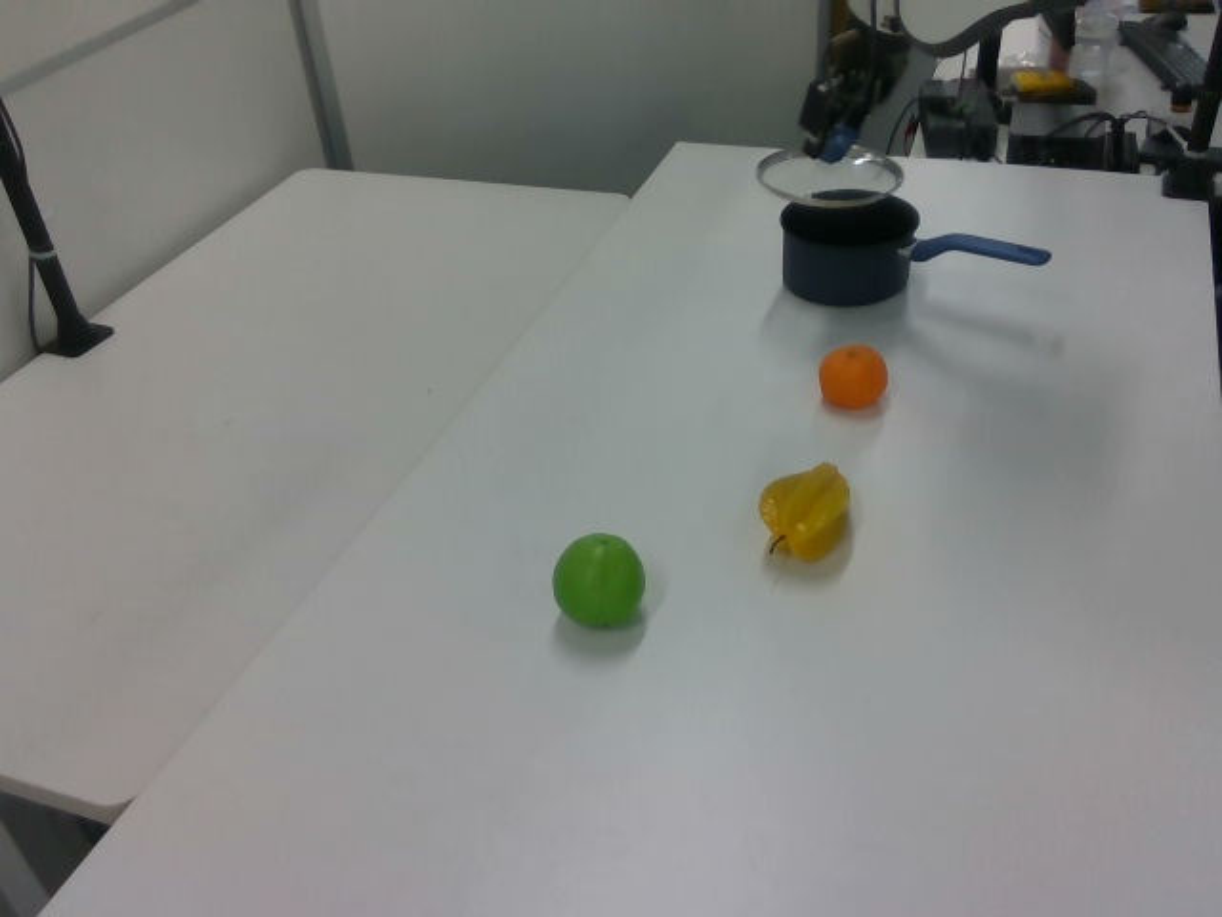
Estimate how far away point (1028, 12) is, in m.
0.997
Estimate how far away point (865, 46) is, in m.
1.209
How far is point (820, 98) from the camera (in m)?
1.246
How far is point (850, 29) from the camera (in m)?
1.214
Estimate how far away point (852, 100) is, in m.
1.271
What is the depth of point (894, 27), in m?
1.169
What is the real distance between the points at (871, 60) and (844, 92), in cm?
5.1
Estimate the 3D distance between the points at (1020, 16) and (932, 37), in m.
0.078
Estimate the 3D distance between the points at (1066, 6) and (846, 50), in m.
0.288
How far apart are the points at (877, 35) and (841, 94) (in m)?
0.077
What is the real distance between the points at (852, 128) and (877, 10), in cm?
20.0
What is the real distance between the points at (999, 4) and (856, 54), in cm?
23.2
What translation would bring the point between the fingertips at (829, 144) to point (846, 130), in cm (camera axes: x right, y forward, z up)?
2.2, 1.1, 1.9
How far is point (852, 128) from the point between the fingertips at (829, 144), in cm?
3.3
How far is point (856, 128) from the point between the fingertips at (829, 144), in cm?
3.6
